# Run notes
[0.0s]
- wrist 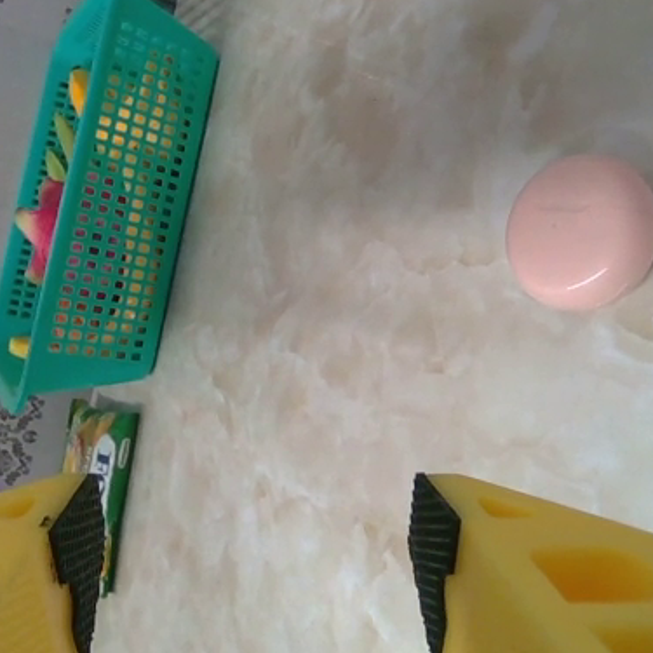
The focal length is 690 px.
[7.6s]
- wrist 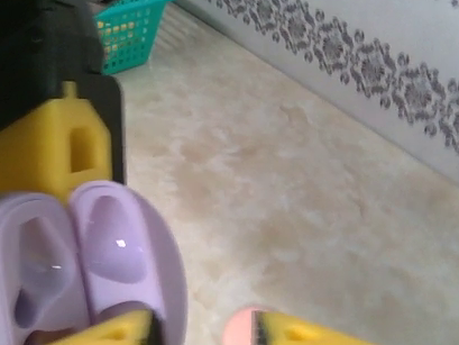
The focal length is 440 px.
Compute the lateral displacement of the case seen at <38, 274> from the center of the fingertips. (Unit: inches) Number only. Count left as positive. 1.3
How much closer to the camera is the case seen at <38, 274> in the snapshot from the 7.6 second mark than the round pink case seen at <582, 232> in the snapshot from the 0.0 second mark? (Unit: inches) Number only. 4.6
